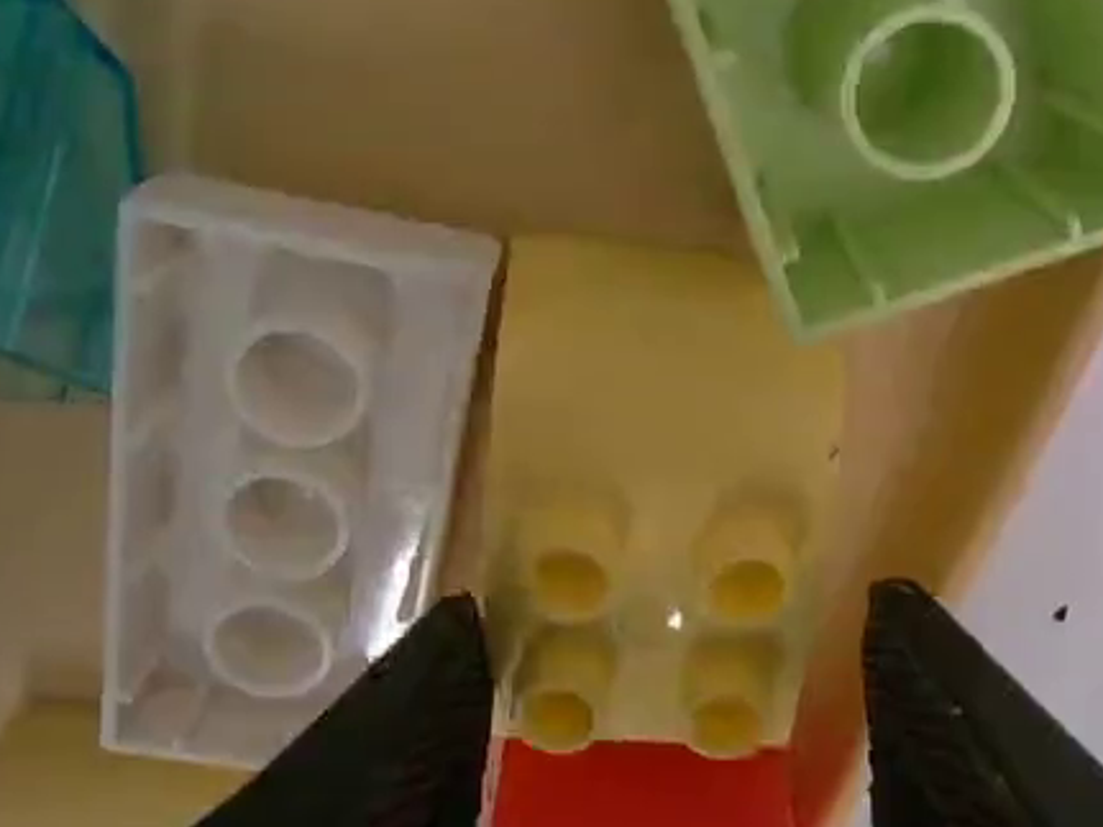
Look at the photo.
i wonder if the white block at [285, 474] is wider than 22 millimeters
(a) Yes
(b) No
a
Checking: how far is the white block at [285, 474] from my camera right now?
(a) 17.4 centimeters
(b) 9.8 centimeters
b
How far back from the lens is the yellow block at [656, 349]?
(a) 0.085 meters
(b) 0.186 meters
a
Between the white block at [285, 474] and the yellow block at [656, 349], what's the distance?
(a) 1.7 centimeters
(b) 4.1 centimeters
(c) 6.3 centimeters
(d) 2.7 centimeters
b
